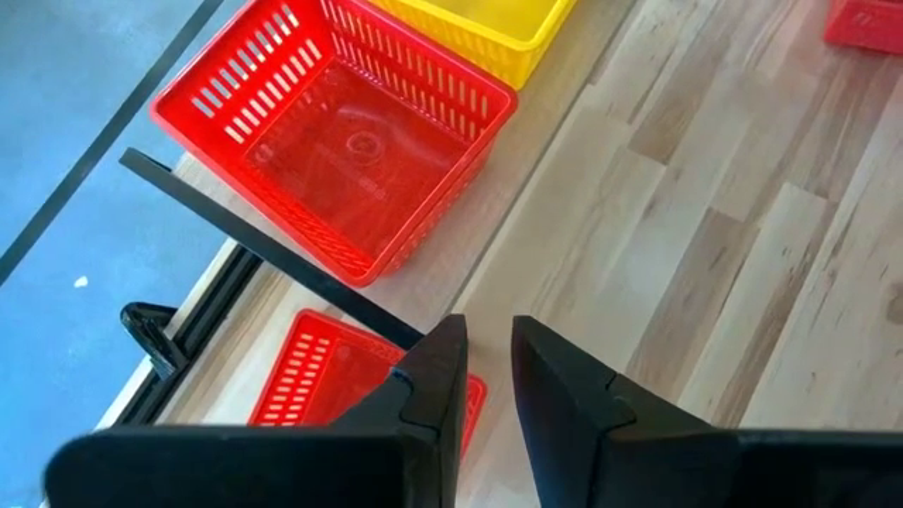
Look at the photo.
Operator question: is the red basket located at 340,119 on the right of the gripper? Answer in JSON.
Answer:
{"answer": false}
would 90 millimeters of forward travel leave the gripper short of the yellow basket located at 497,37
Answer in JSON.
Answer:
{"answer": true}
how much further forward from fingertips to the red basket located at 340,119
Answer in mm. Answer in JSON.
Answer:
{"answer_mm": 195}
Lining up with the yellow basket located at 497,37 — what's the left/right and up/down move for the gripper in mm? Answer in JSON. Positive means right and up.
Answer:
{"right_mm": 10, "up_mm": 81}
